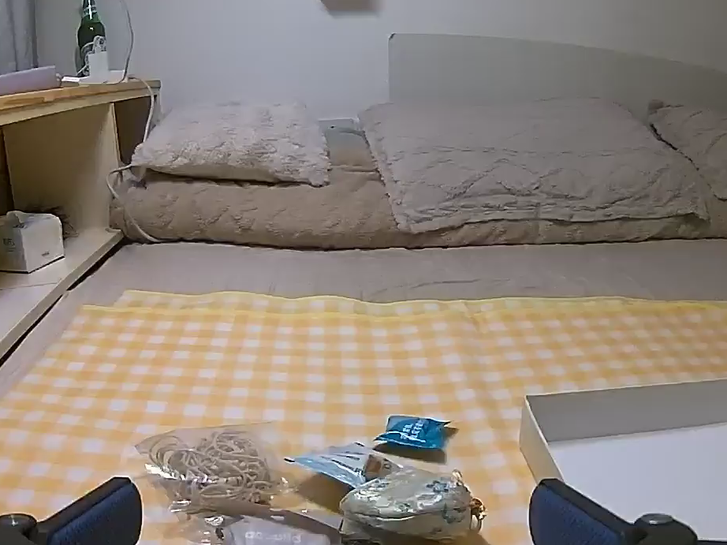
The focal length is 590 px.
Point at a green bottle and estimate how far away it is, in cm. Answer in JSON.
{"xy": [90, 30], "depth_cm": 116.1}
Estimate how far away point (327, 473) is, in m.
0.435
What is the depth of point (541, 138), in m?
1.145
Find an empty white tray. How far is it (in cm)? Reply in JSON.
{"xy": [723, 472], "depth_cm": 44.0}
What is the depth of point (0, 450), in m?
0.465
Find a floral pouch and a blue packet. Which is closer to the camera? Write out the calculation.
Floral pouch: pixel (412, 502), depth ~ 36.5 cm
Blue packet: pixel (412, 430), depth ~ 52.3 cm
Depths: 36.5 < 52.3
Closer to the camera: floral pouch
